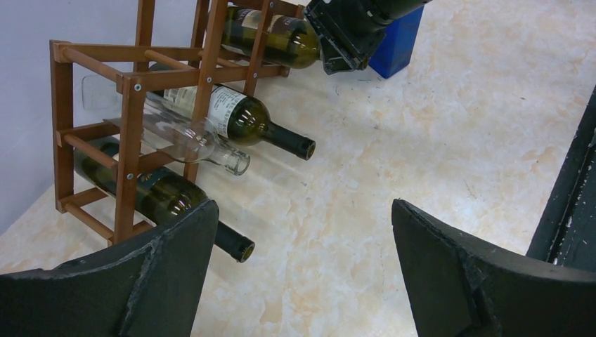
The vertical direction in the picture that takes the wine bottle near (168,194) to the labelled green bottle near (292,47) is up.
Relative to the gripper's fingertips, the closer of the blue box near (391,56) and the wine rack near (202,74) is the wine rack.
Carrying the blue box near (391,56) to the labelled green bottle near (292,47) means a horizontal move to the left in the frame.
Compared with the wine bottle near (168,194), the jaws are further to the right in the image.
